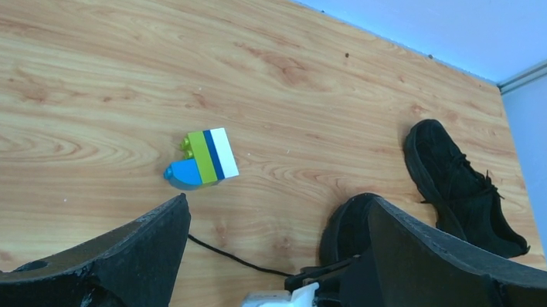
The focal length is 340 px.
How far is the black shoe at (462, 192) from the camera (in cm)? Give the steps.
Physical span: about 9.9 cm
Edge pixels: (436, 207), (489, 178)
Apparent span = sqrt((489 - 436)^2 + (207 - 178)^2) = 60 px
Distance from the camera = focal length * physical span / apparent span = 340 * 9.9 / 60 = 56.1 cm
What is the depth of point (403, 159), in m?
0.621
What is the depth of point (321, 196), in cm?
50.3
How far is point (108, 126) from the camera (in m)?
0.384
